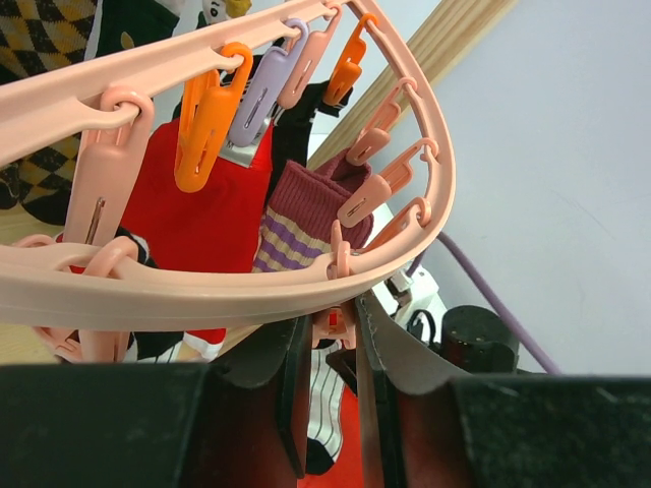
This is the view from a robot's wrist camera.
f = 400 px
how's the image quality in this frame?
It's evenly lit and mostly clear, with the dark gripper at the bottom a bit soft.
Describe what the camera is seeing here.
A pale pink plastic hanging rack with clips in pink, orange and lilac curves across the view, with socks and other fabric items behind it. Dark gripper jaws at the bottom are closed around or right by one of the pink clips. A plain pale wall and a strip of wood are in the background.
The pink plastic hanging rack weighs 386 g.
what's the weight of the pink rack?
The pink rack weighs 386 g.
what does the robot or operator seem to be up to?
Handling a clip on a sock-drying rack
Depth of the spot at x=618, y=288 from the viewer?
Judging by eye, the spot at x=618, y=288 is 63.7 centimetres from the camera.
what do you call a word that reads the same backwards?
A palindrome
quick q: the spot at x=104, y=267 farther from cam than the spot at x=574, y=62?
No
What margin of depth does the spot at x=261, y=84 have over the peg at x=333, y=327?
Relative to the peg at x=333, y=327, the spot at x=261, y=84 is further back by 4.7 centimetres.
